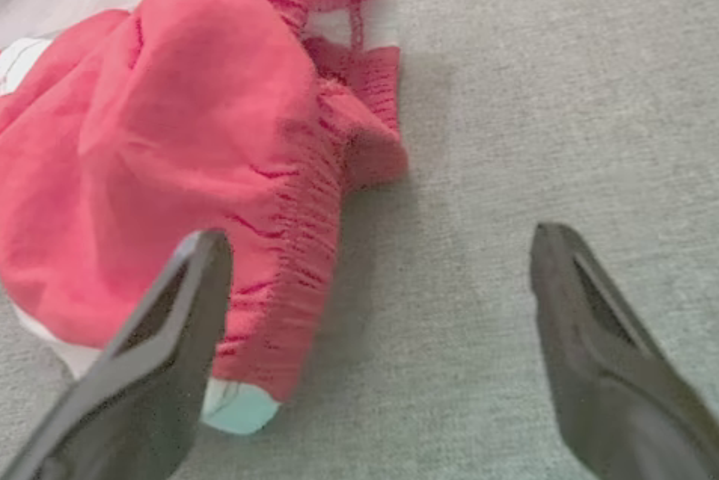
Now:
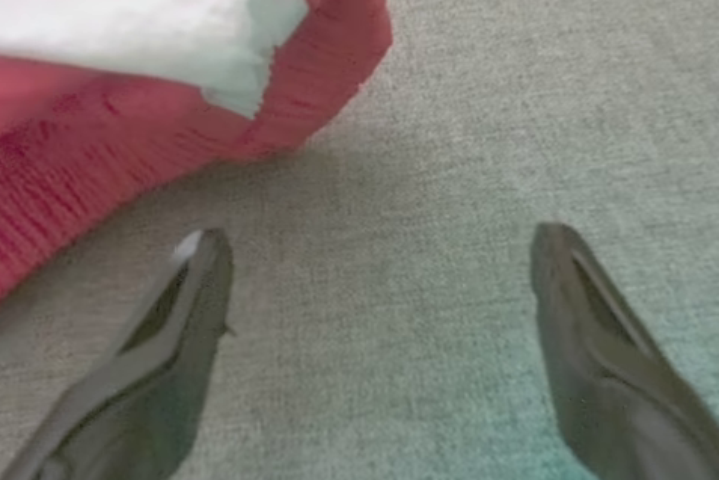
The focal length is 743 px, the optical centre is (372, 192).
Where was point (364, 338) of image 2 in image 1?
[663, 337]
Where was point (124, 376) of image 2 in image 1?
on the gripper
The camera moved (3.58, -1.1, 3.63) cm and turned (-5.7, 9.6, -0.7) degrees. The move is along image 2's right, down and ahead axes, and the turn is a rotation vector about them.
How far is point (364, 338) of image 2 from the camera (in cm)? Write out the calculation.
In image 1: (663, 337)
Lens distortion: small
Without the rotation = (663, 337) rotated by (5.7, -9.6, 0.7) degrees = (523, 259)
Parallax in x = 523 − 364 = 159 px
Pixels from centre = 523 − 372 = 151 px
Depth = (focal length × move right − pixels from centre × move ahead) / parallax = (743 × 3.58 − 151 × 3.63) / 159 = (2659.94 − 548.13) / 159 = 2111.81 / 159 = 13.3 cm
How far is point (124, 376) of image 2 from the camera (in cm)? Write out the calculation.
In image 1: it moves with the camera, so can't triangulate
Estimated depth ≈ 8.0 cm
